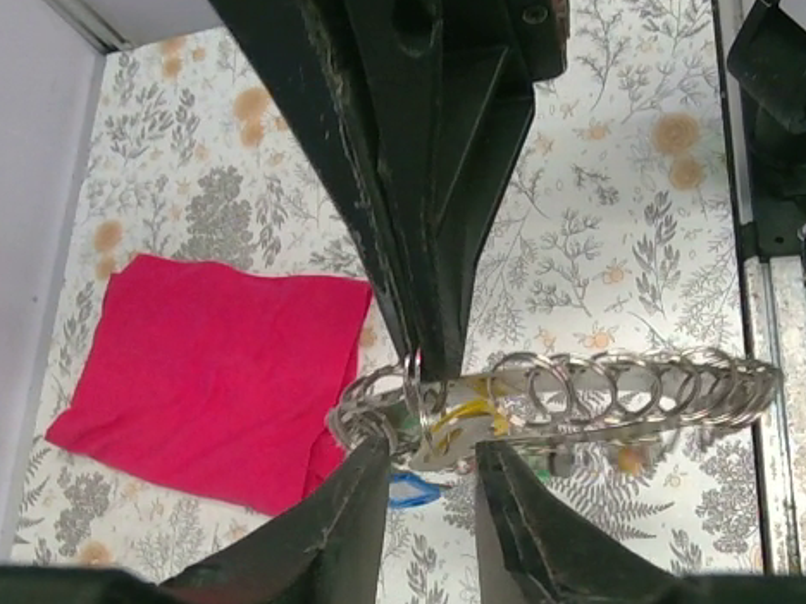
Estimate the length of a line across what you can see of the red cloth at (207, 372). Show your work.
True size ≈ 22.1 cm
Endpoints: (186, 491), (226, 268)
Size in pixels = sqrt((226 - 186)^2 + (491 - 268)^2) = 227 px
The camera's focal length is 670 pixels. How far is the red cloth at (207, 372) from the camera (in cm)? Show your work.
Distance = focal length * true size / size in pixels = 670 * 22.1 / 227 = 65.2 cm
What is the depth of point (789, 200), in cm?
52.0
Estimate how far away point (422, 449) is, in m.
0.17
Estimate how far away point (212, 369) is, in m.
0.64
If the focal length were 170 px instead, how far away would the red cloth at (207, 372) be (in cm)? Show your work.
Distance = focal length * true size / size in pixels = 170 * 22.1 / 227 = 16.6 cm
